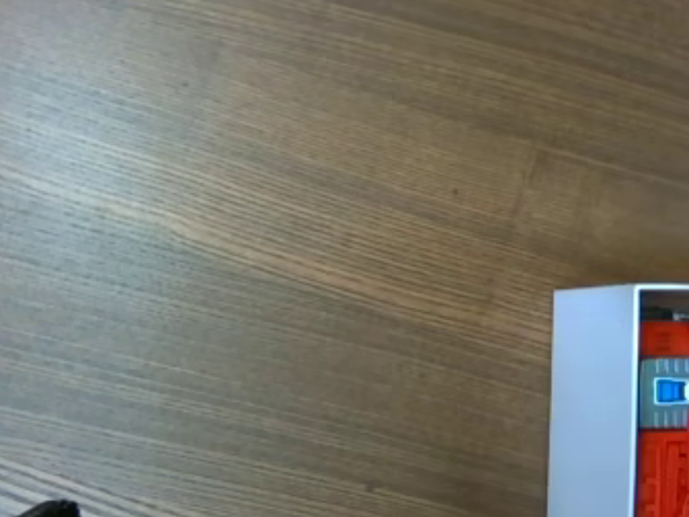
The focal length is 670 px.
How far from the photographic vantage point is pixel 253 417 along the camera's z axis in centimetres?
32.0

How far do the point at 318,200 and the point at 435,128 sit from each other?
68mm

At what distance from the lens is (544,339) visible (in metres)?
0.324

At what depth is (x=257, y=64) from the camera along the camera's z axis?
0.335 m

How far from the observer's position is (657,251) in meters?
0.329

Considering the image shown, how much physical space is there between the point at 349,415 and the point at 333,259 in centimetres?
7.6

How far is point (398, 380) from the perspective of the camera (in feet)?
1.056

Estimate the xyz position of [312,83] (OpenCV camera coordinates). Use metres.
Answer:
(-0.015, -0.086, 0.335)

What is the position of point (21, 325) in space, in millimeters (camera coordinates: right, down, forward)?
(-151, 32, 323)

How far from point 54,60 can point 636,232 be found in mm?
298

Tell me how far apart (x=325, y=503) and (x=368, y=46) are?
0.225m

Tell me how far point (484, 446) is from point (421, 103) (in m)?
0.173

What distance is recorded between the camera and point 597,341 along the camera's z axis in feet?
0.871

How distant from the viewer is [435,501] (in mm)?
317

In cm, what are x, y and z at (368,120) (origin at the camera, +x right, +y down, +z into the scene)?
(1.2, -6.8, 33.3)

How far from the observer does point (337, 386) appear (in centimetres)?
32.1

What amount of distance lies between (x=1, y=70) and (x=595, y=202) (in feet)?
0.972

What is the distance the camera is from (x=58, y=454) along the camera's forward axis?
1.043 feet
